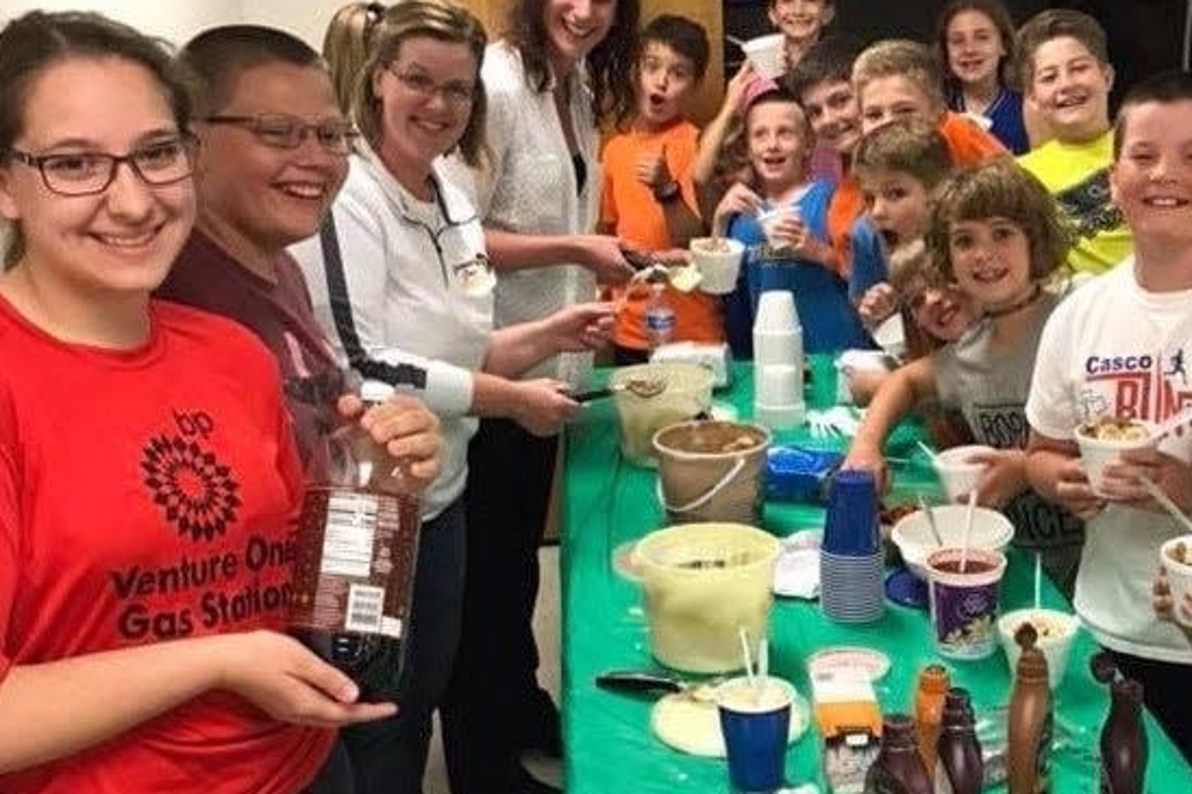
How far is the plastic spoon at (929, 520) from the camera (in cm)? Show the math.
Opposite edges: (922, 499), (941, 546)
Actual span across the line of sight ≈ 7.6 cm
Span in the image = √((941 − 922)² + (546 − 499)²) = 51 px
Focal length ≈ 1370 px
Depth = focal length × actual span ÷ span in the image = 1370 × 7.6 ÷ 51 = 204.2 cm
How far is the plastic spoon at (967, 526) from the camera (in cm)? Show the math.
Opposite edges: (974, 490), (960, 572)
Actual span across the line of sight ≈ 11.8 cm
Span in the image = √((974 − 960)² + (572 − 490)²) = 83 px
Depth = focal length × actual span ÷ span in the image = 1370 × 11.8 ÷ 83 = 194.8 cm
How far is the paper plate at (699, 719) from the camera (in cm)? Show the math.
Opposite edges: (649, 723), (808, 718)
Actual span across the line of sight ≈ 19.6 cm
Span in the image = √((808 − 649)² + (723 − 718)²) = 159 px
Depth = focal length × actual span ÷ span in the image = 1370 × 19.6 ÷ 159 = 168.9 cm
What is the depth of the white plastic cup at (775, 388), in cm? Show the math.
Opposite edges: (753, 386), (804, 386)
Actual span across the line of sight ≈ 10.4 cm
Span in the image = 804 − 753 = 51 px
Depth = focal length × actual span ÷ span in the image = 1370 × 10.4 ÷ 51 = 279.4 cm
